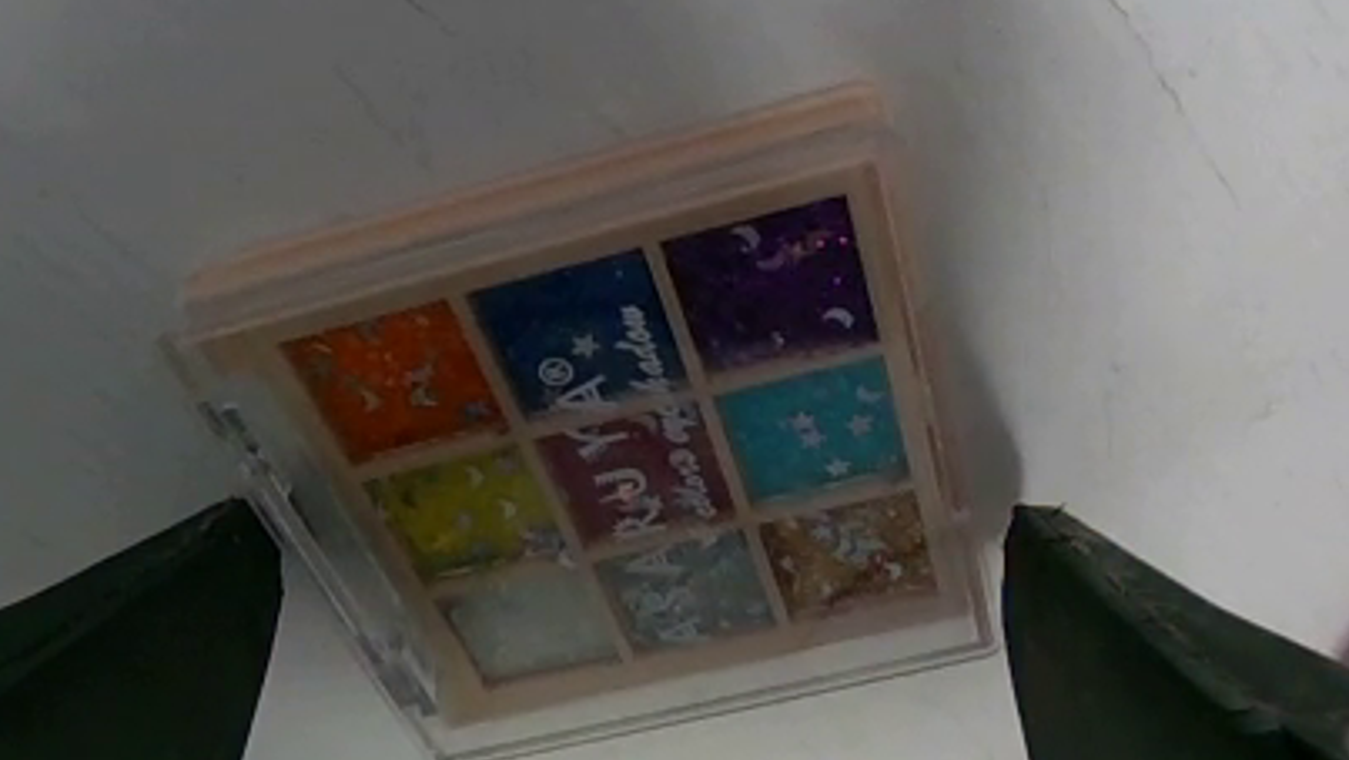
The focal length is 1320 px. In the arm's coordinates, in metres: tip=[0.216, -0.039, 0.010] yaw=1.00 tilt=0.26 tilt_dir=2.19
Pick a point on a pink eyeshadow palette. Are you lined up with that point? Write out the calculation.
Pink eyeshadow palette: at (590, 436)
Going straight down, the gripper lands at: (634, 528)
Error right in the image ≈ -0.004 m
Error up in the image ≈ 0.015 m
Image right, in the arm's axes = (cos(yaw), sin(yaw)) = (cos(1.00), sin(1.00)) = (0.540, 0.841)
Image up, in the arm's axes = (-sin(yaw), cos(yaw)) = (-0.841, 0.540)
Move = error right × image right + error up × image up = -0.004 × (0.540, 0.841) + 0.015 × (-0.841, 0.540) = (-0.015, 0.005) m
Target = tip + move = (0.216, -0.039) + (-0.015, 0.005) = (0.201, -0.034) m
Length of the move = √((-0.015)² + 0.005²) = 0.016 m
Lined up (within 0.02 m)? 0.016 < 0.02, so yes
